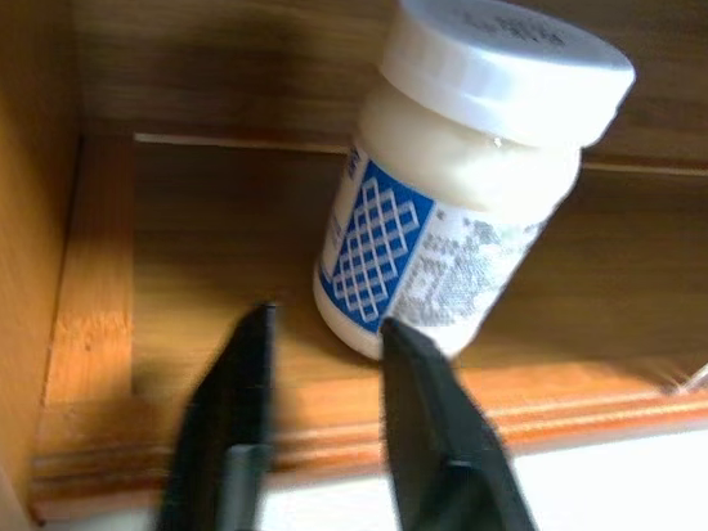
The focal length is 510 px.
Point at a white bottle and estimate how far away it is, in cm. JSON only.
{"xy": [489, 99], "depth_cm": 10.5}
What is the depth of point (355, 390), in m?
0.152
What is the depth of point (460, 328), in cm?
15.1
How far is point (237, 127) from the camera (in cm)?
25.1
